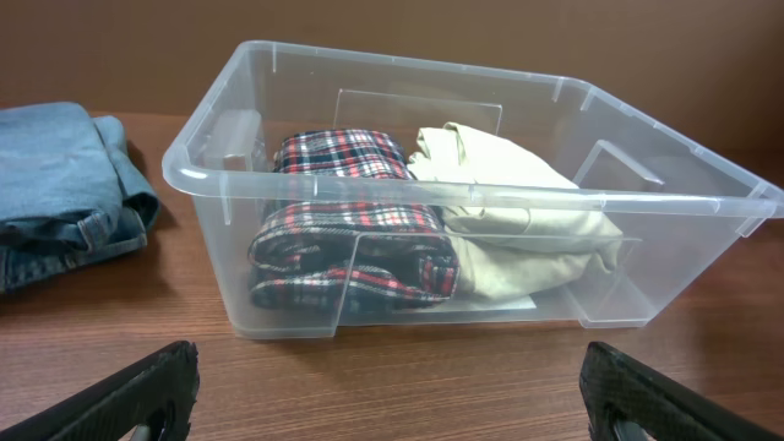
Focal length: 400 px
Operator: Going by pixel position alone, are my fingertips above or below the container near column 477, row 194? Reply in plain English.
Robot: The fingertips appear below the container near column 477, row 194 in the image.
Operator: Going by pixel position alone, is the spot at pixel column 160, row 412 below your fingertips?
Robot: Yes.
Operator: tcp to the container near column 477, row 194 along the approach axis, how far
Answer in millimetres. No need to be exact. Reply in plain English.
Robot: The gripper's remaining advance to be level with the container near column 477, row 194 is 120 millimetres.
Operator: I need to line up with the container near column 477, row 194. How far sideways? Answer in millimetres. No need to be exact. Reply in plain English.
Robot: The off-center distance of the container near column 477, row 194 from the gripper centerline is 44 millimetres to the right.
